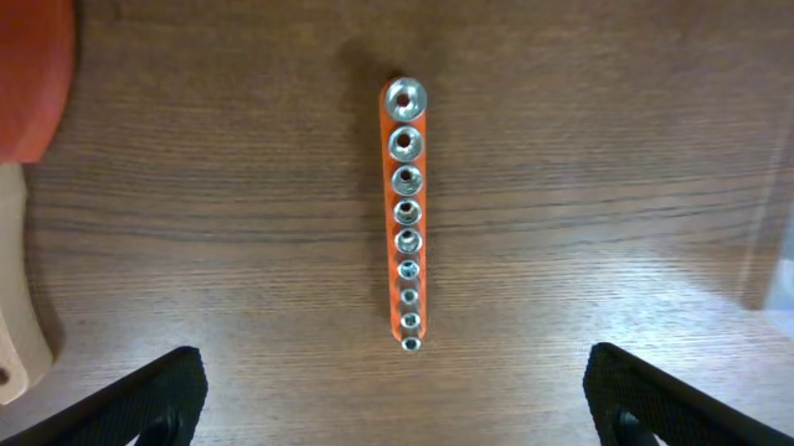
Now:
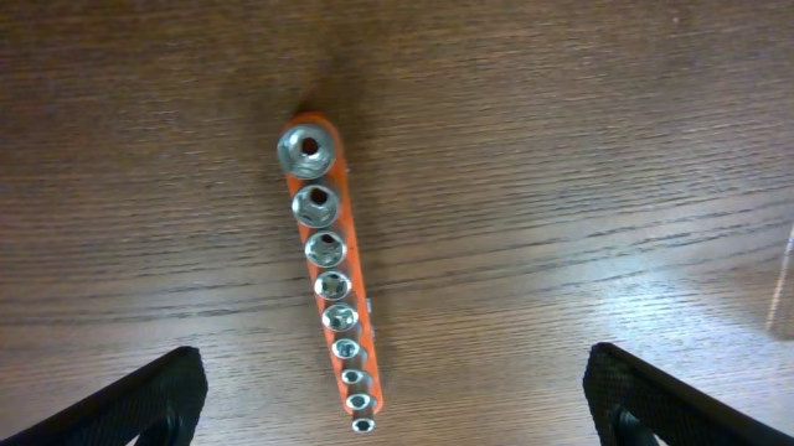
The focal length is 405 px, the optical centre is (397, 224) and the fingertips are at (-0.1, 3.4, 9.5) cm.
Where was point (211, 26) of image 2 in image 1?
[338, 4]
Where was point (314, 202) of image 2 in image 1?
[402, 143]
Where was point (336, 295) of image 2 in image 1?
[408, 221]
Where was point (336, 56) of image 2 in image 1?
[426, 38]
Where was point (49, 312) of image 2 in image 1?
[158, 227]
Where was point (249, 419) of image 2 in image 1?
[305, 344]
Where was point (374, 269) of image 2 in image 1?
[431, 213]
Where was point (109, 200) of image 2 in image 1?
[231, 133]
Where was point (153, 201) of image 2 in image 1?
[265, 138]
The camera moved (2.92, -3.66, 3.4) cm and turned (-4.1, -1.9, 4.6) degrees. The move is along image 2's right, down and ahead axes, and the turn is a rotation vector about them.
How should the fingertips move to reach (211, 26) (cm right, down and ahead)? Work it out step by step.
Same point in image 1: (338, 4)
Lens distortion: small
Without the rotation = (338, 4) rotated by (4.1, 1.9, -4.6) degrees = (330, -29)
Parallax in x = 330 − 211 = 119 px
Pixels from centre = 330 − 397 = -67 px
Depth = (focal length × move right − pixels from centre × move ahead) / parallax = (405 × 2.92 − (-67) × 3.4) / 119 = (1182.6 − (-227.8)) / 119 = 1410.4 / 119 = 11.9 cm
Right of the camera = (x − centre x) × depth / focal length = (211 − 397) × 11.9 / 405 = -5.5 cm
Down from the camera = (y − centre y) × depth / focal length = (26 − 224) × 11.9 / 405 = -5.8 cm
From the fingertips = (right, down, depth) − fingertips = (-5.5, -5.8, 11.9) − (-0.1, 3.4, 9.5) = (-5.4, -9.2, 2.4) cm
Between the fingers? no
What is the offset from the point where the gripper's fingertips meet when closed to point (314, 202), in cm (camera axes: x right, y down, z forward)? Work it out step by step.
Same point in image 1: (402, 143)
Lens distortion: small
Without the rotation = (402, 143) rotated by (4.1, 1.9, -4.6) degrees = (408, 112)
Parallax in x = 408 − 314 = 94 px
Pixels from centre = 408 − 397 = 11 px
Depth = (focal length × move right − pixels from centre × move ahead) / parallax = (405 × 2.92 − 11 × 3.4) / 94 = (1182.6 − 37.4) / 94 = 1145.2 / 94 = 12.2 cm
Right of the camera = (x − centre x) × depth / focal length = (314 − 397) × 12.2 / 405 = -2.5 cm
Down from the camera = (y − centre y) × depth / focal length = (202 − 224) × 12.2 / 405 = -0.7 cm
From the fingertips = (right, down, depth) − fingertips = (-2.5, -0.7, 12.2) − (-0.1, 3.4, 9.5) = (-2.4, -4.1, 2.7) cm
Between the fingers? no
